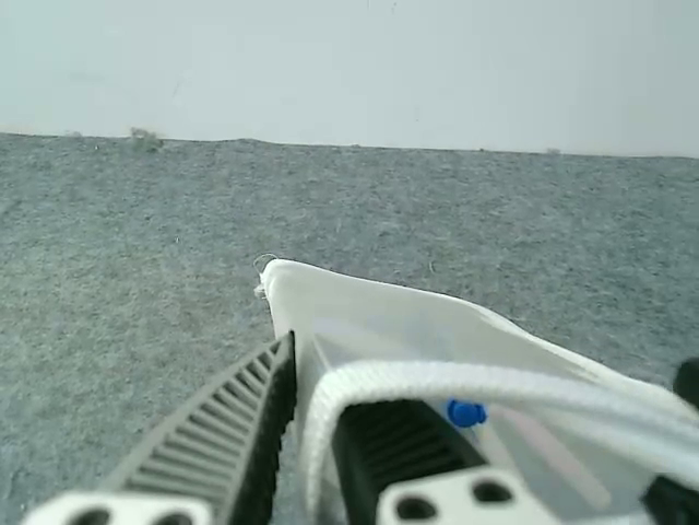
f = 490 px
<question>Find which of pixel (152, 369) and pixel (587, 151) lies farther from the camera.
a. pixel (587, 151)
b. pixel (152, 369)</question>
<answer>a</answer>
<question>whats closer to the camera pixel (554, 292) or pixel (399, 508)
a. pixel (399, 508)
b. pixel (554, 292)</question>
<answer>a</answer>
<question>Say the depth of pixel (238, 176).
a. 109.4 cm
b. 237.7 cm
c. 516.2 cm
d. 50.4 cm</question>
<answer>d</answer>
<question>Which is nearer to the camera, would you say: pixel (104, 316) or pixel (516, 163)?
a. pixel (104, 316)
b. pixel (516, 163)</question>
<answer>a</answer>
